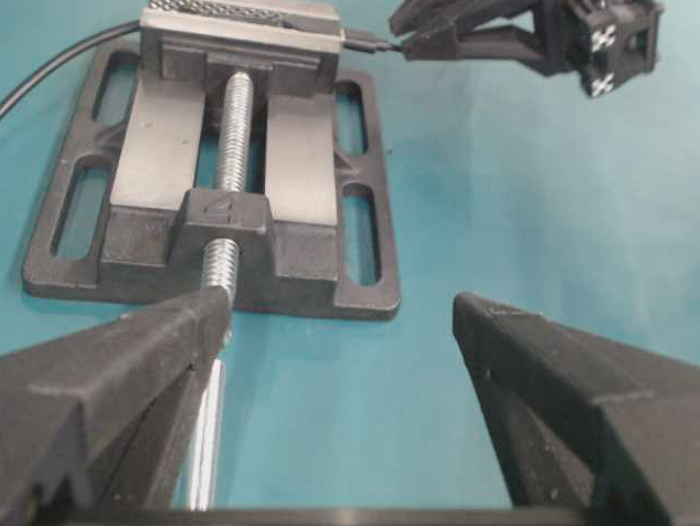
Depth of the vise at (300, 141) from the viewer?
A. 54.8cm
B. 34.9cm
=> B
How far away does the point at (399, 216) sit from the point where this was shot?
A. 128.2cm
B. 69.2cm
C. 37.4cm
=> C
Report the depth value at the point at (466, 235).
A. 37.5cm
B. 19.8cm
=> A
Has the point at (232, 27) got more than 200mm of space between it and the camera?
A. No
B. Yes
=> B
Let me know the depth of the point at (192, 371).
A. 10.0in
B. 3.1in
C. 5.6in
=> C
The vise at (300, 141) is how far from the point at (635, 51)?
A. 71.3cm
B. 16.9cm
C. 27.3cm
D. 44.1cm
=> B
